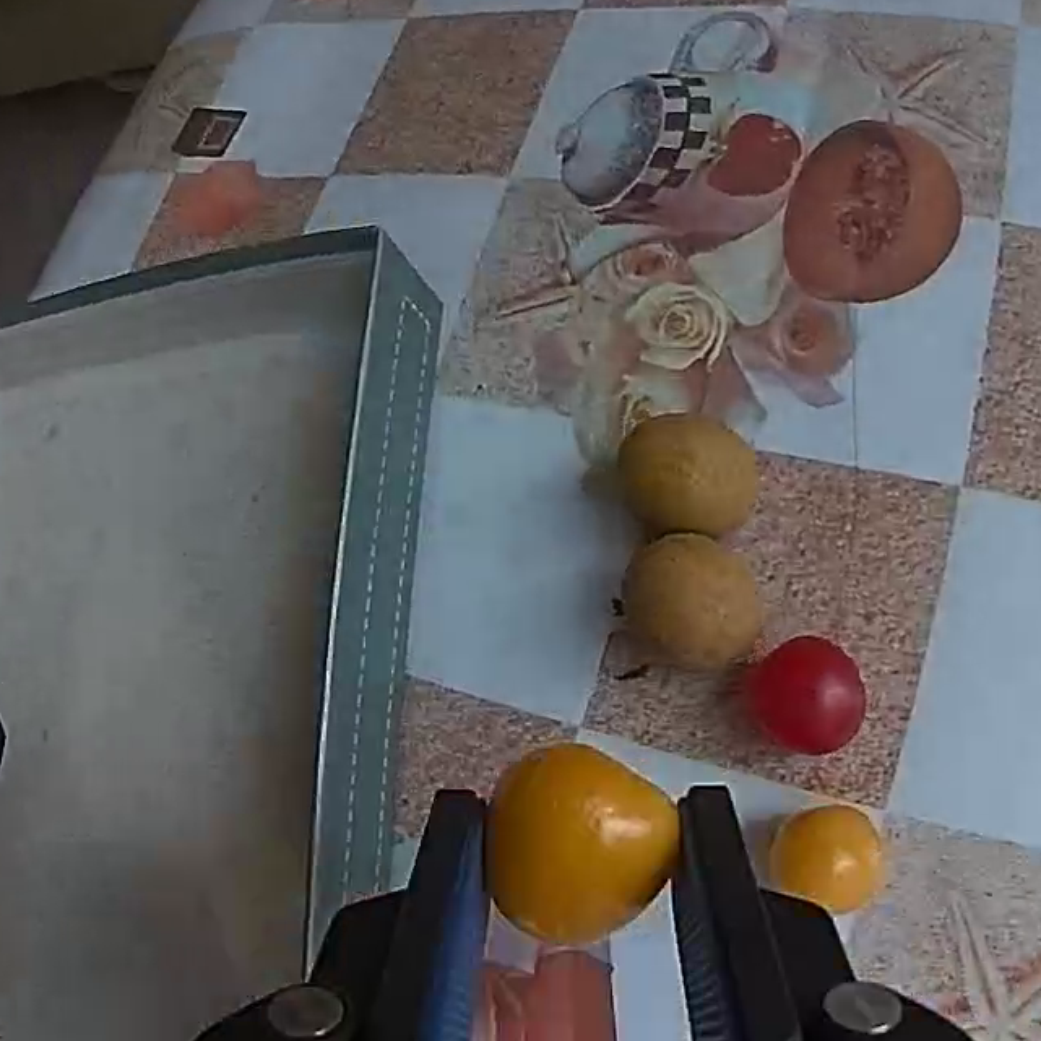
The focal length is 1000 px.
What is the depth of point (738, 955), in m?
0.080
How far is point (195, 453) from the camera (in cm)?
25.4
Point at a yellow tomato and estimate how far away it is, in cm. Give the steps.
Position in the image: (585, 837)
Edges: (493, 799), (654, 896)
Size in pixels = sqrt((654 - 493)**2 + (896 - 799)**2) = 188 px
True size ~ 2.2 cm
Distance from the camera = focal length * true size / size in pixels = 1000 * 2.2 / 188 = 11.7 cm
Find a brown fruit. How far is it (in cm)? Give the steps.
Position in the image: (694, 601)
Edges: (632, 561), (755, 643)
Size in pixels = sqrt((755 - 632)**2 + (643 - 561)**2) = 148 px
True size ~ 2.7 cm
Distance from the camera = focal length * true size / size in pixels = 1000 * 2.7 / 148 = 18.2 cm
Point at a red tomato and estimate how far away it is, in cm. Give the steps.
Position in the image: (811, 697)
Edges: (774, 650), (846, 742)
Size in pixels = sqrt((846 - 774)**2 + (742 - 650)**2) = 117 px
True size ~ 2.1 cm
Distance from the camera = focal length * true size / size in pixels = 1000 * 2.1 / 117 = 17.9 cm
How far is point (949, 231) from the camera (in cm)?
20.5
